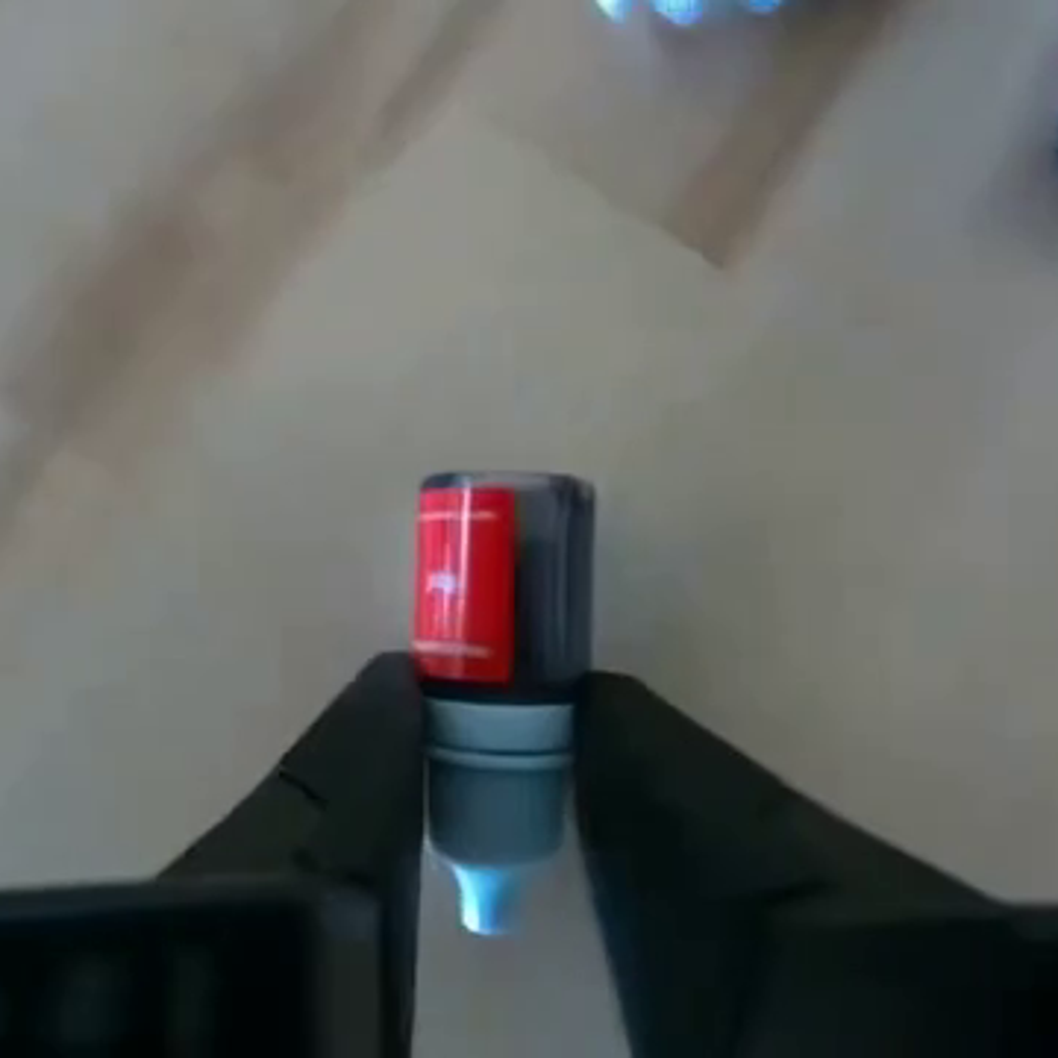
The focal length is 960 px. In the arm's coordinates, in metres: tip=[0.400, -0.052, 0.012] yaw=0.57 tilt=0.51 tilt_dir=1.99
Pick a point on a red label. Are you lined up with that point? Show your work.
Red label: at (504, 583)
Going straight down, the gripper lands at: (516, 710)
Error right in the image ≈ -0.004 m
Error up in the image ≈ 0.012 m
Image right, in the arm's axes = (cos(yaw), sin(yaw)) = (cos(0.57), sin(0.57)) = (0.842, 0.540)
Image up, in the arm's axes = (-sin(yaw), cos(yaw)) = (-0.540, 0.842)
Move = error right × image right + error up × image up = -0.004 × (0.842, 0.540) + 0.012 × (-0.540, 0.842) = (-0.010, 0.008) m
New position = tip + move = (0.400, -0.052) + (-0.010, 0.008) = (0.390, -0.044) m
Distance to move = √((-0.010)² + 0.008²) = 0.013 m
Lined up (within 0.02 m)? 0.013 < 0.02, so yes
